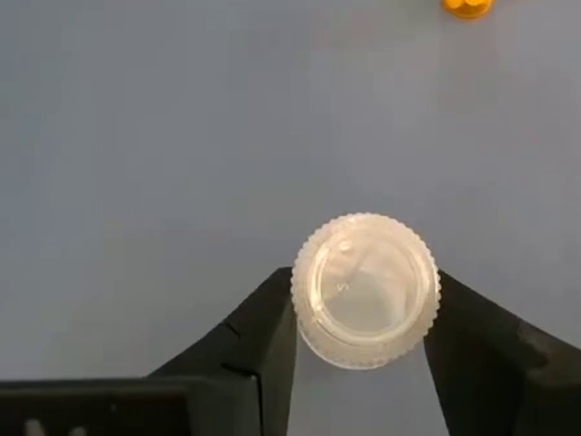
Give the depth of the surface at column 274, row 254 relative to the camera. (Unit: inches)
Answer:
6.1 in
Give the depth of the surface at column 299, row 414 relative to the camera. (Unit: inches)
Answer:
5.3 in
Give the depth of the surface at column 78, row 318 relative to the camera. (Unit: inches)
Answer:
6.1 in
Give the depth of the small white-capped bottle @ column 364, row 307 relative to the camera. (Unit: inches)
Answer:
3.2 in
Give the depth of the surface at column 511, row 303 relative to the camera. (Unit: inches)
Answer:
5.4 in
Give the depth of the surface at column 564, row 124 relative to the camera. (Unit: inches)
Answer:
6.1 in
